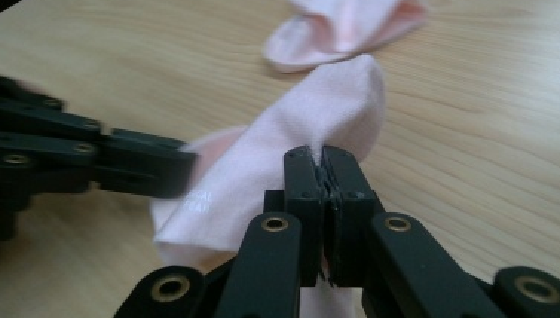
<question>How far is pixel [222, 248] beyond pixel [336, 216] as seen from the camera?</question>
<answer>Around 27 millimetres, I think.</answer>
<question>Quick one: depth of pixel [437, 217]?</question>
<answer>It's roughly 134 millimetres from the lens.</answer>
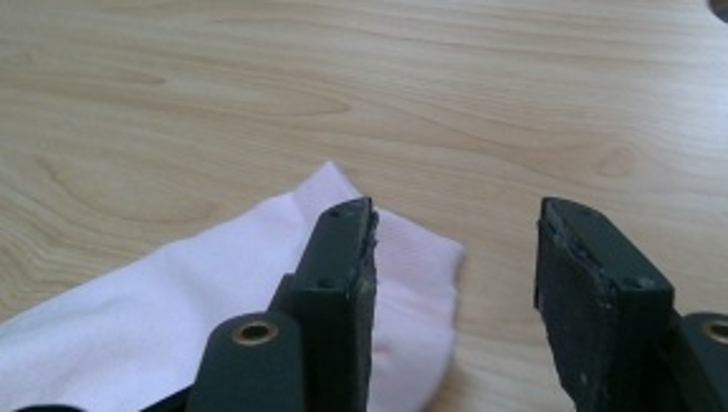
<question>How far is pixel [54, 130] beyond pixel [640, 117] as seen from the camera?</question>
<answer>Around 74 millimetres, I think.</answer>
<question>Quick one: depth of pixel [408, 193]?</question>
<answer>It's roughly 188 millimetres from the lens.</answer>
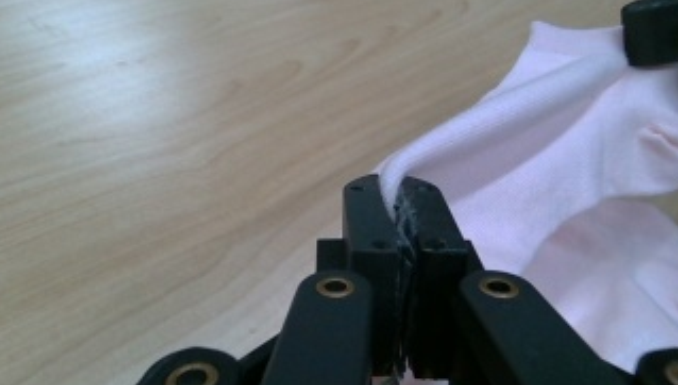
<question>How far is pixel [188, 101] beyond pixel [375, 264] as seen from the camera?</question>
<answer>Around 169 millimetres, I think.</answer>
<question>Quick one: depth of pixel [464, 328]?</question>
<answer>It's roughly 70 millimetres from the lens.</answer>
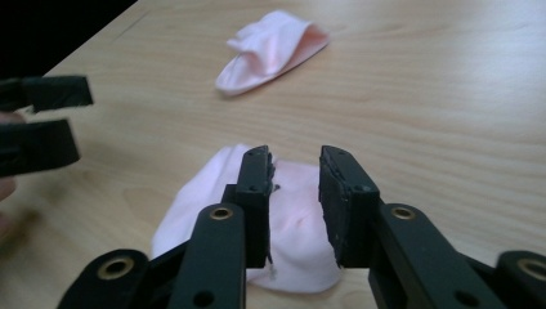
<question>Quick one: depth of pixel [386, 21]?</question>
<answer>It's roughly 250 millimetres from the lens.</answer>
